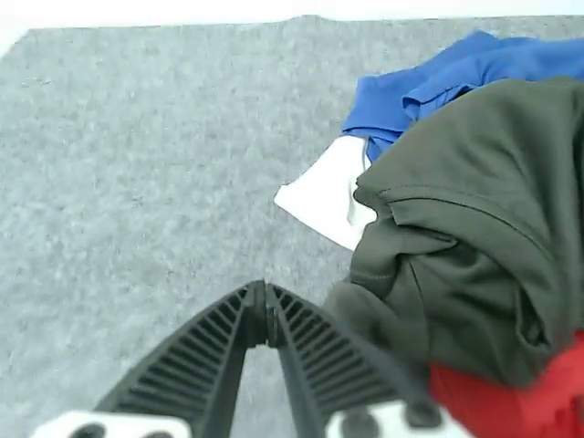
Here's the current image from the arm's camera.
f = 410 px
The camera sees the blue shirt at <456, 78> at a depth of 27.8 cm.
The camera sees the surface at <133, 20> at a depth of 51.0 cm.
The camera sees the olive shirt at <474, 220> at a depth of 21.2 cm.
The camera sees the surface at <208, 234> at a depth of 31.2 cm.
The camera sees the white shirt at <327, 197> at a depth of 31.8 cm.
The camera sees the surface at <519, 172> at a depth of 21.0 cm.
